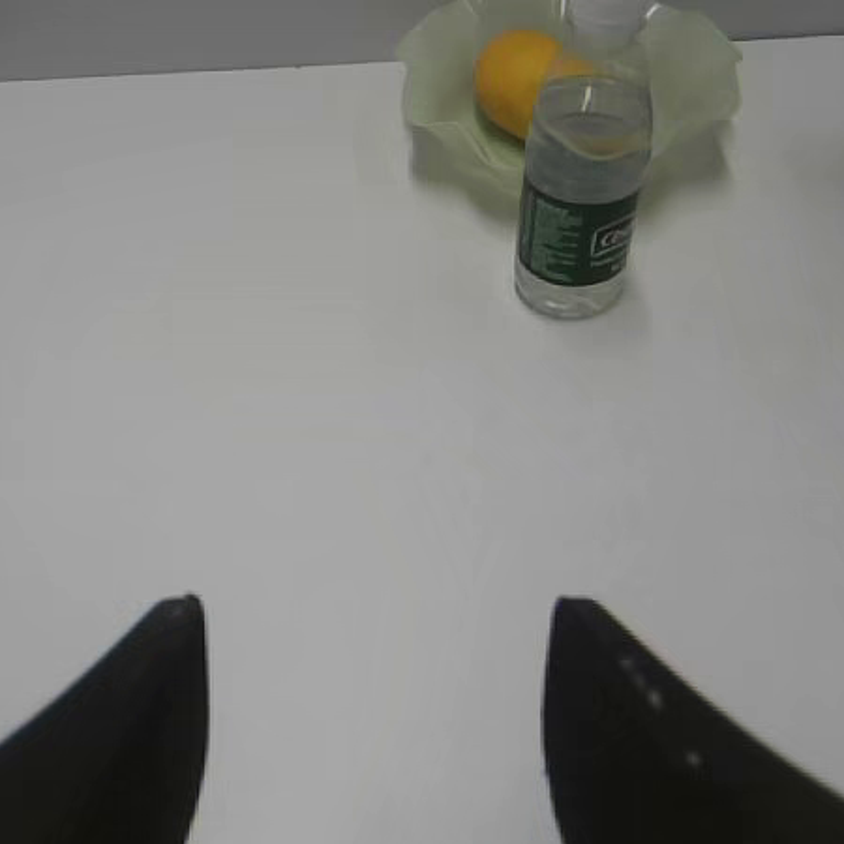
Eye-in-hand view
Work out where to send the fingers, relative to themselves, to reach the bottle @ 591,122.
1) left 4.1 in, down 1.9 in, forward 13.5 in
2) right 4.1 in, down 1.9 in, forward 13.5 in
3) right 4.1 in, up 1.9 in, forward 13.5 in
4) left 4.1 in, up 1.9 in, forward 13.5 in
3)
